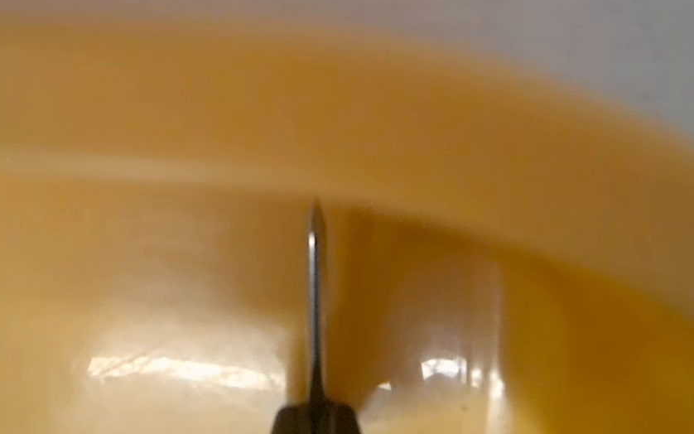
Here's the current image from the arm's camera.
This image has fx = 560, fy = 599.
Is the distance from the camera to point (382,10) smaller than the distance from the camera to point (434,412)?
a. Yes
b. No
a
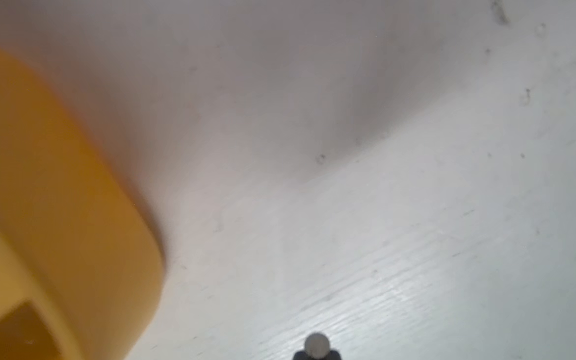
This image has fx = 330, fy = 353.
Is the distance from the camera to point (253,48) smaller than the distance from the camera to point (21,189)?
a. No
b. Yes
a
